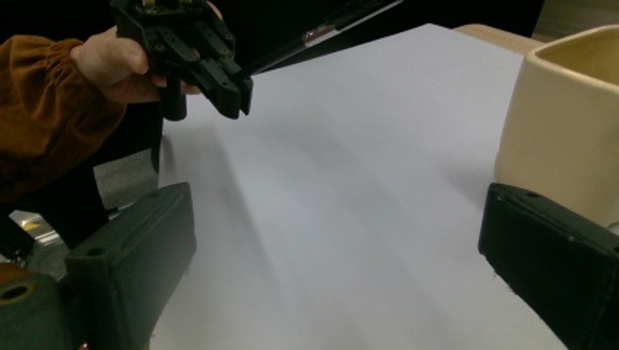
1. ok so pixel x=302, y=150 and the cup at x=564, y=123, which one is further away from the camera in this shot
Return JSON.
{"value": "pixel x=302, y=150"}
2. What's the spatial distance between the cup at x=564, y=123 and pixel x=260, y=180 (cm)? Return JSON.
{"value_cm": 24}
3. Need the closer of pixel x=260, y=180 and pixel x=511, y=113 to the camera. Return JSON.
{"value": "pixel x=511, y=113"}
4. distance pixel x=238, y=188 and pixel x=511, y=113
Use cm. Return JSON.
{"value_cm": 24}
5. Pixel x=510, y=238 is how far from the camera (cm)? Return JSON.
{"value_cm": 8}
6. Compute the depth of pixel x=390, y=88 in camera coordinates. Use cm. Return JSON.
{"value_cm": 42}
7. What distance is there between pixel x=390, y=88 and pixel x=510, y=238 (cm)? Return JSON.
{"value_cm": 37}
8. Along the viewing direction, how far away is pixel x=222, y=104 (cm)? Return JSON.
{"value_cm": 20}
